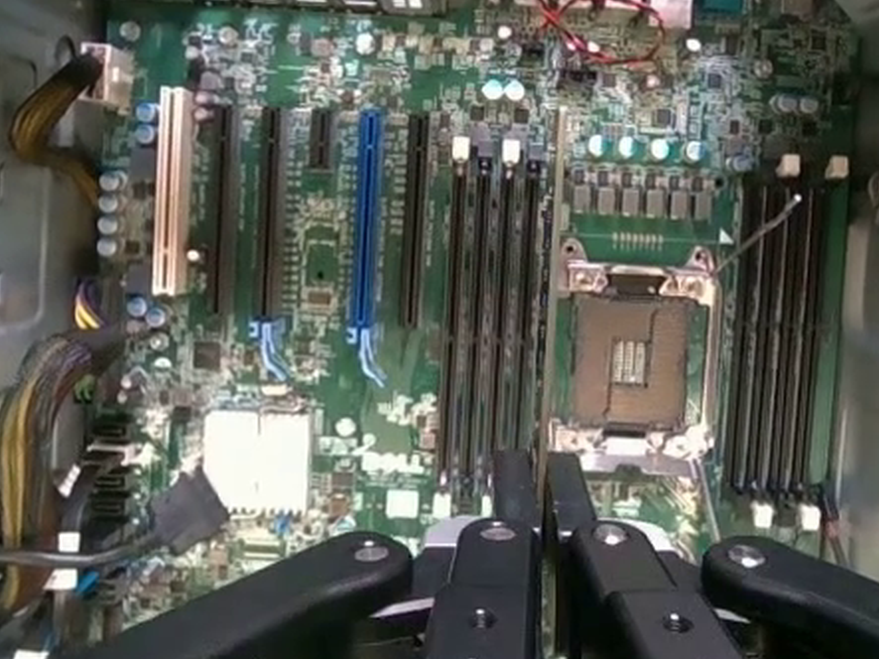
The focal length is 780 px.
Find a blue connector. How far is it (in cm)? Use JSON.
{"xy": [360, 332], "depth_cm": 32.2}
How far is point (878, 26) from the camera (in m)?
0.316
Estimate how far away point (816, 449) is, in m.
0.340
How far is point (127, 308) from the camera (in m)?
0.324
